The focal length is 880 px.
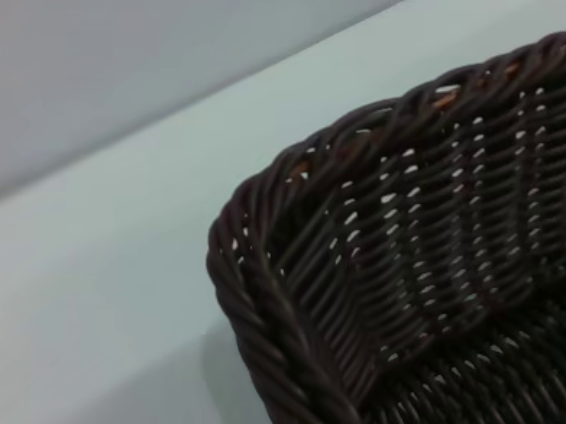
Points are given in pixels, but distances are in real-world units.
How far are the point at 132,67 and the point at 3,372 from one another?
0.170 m

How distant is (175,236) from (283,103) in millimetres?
108

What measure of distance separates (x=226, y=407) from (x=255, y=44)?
0.696 feet

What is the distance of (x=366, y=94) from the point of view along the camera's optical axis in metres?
0.500

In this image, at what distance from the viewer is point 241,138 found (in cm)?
48.9

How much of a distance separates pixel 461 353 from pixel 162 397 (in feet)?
0.459

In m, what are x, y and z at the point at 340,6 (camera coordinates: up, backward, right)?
(0.119, -0.516, 0.033)

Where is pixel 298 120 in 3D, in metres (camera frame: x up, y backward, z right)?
(0.051, -0.493, 0.009)

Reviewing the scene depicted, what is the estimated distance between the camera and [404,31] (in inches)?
20.84

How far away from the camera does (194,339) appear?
1.341ft

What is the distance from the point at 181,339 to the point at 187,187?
96 mm

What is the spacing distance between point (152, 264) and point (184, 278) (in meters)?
0.019

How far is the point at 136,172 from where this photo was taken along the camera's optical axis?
0.480 metres

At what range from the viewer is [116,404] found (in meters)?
0.398

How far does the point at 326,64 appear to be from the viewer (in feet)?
1.702

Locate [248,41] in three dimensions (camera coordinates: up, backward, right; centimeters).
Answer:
(9.6, -49.7, -2.0)

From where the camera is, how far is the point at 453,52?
511 mm

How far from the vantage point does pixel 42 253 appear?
1.468 ft
